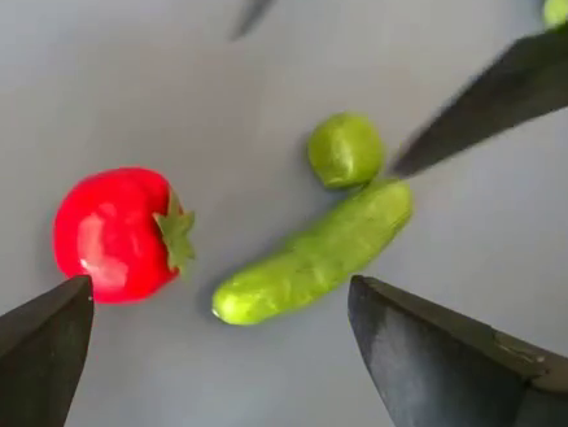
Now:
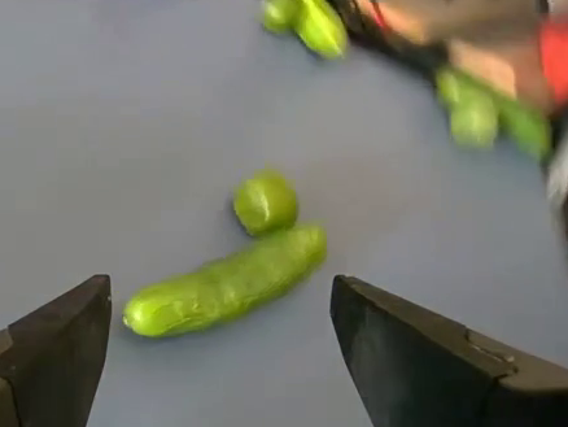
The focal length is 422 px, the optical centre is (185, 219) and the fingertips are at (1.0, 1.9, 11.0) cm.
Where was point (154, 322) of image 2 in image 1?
[247, 314]
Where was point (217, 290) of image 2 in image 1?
[310, 277]
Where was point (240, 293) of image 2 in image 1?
[330, 276]
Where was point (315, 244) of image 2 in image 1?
[404, 210]
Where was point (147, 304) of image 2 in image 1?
[240, 298]
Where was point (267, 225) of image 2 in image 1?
[349, 181]
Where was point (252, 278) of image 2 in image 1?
[343, 257]
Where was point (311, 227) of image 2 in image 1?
[398, 185]
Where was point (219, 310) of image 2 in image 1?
[310, 296]
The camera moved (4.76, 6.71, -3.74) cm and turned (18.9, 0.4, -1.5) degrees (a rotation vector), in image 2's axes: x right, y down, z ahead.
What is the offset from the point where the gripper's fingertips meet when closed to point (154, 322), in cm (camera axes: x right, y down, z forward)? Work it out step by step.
Match in image 1: (247, 314)
Lens distortion: small
With the camera's turn undone = (247, 314) rotated by (-18.9, -0.4, 1.5) degrees = (248, 480)
Parallax in y = 480 - 322 = 158 px
Pixels from centre = 480 - 219 = 261 px
Depth = (focal length * move down - pixels from centre * move ahead) / parallax = (422 * 6.71 - 261 * (-3.74)) / 158 = (2831.62 - (-976.14)) / 158 = 3807.76 / 158 = 24.1 cm
Right of the camera = (x - centre x) * depth / focal length = (154 - 185) * 24.1 / 422 = -1.8 cm
Down from the camera = (y - centre y) * depth / focal length = (322 - 219) * 24.1 / 422 = 5.9 cm
From the fingertips = (right, down, depth) - fingertips = (-1.8, 5.9, 24.1) - (1.0, 1.9, 11.0) = (-2.8, 4.0, 13.1) cm
Would closing now pinch that exact spot? no
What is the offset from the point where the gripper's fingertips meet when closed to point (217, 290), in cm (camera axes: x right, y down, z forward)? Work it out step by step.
Match in image 1: (310, 277)
Lens distortion: small
With the camera's turn undone = (310, 277) rotated by (-18.9, -0.4, 1.5) degrees = (317, 435)
Parallax in y = 435 - 290 = 145 px
Pixels from centre = 435 - 219 = 216 px
Depth = (focal length * move down - pixels from centre * move ahead) / parallax = (422 * 6.71 - 216 * (-3.74)) / 145 = (2831.62 - (-807.84)) / 145 = 3639.46 / 145 = 25.1 cm
Right of the camera = (x - centre x) * depth / focal length = (217 - 185) * 25.1 / 422 = 1.9 cm
Down from the camera = (y - centre y) * depth / focal length = (290 - 219) * 25.1 / 422 = 4.2 cm
From the fingertips = (right, down, depth) - fingertips = (1.9, 4.2, 25.1) - (1.0, 1.9, 11.0) = (0.9, 2.3, 14.1) cm
Would closing now pinch that exact spot? no
